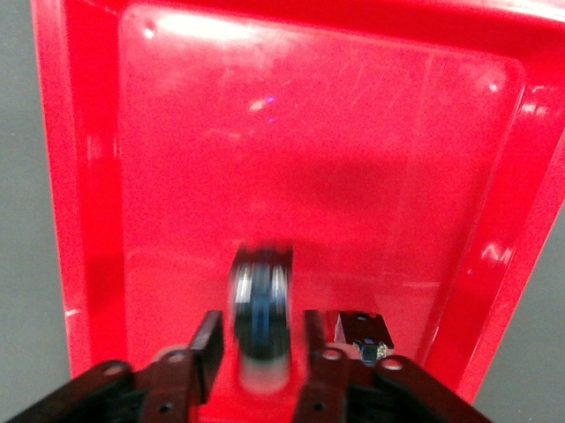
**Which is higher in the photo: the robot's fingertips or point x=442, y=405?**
the robot's fingertips

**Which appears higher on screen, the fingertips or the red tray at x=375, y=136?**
the red tray at x=375, y=136

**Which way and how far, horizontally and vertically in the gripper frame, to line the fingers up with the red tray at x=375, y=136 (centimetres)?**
6.1 cm to the right, then 10.4 cm up

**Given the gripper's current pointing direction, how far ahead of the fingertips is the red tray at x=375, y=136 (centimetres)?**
around 3.7 cm

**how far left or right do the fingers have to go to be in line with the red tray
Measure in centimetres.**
6.1 cm to the right

